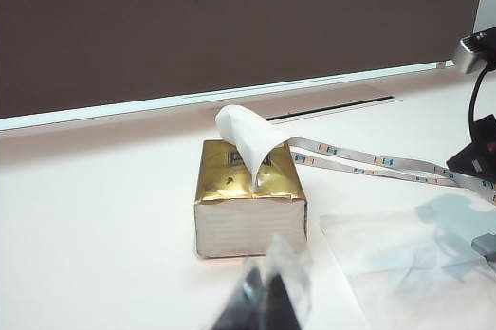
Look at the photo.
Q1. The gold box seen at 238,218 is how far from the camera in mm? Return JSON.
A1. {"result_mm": 374}

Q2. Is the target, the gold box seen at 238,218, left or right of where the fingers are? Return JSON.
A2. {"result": "left"}

